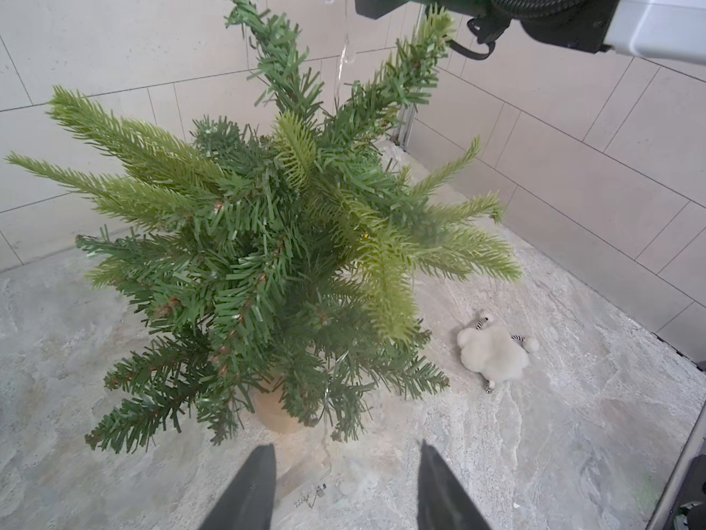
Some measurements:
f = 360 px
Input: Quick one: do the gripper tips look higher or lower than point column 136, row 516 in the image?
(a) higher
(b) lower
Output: a
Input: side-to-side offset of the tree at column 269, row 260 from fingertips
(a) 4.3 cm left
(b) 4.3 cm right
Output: a
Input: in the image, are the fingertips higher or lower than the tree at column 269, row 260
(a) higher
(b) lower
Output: b
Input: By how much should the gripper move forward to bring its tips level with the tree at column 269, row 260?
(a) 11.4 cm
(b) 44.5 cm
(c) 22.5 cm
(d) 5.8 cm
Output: a
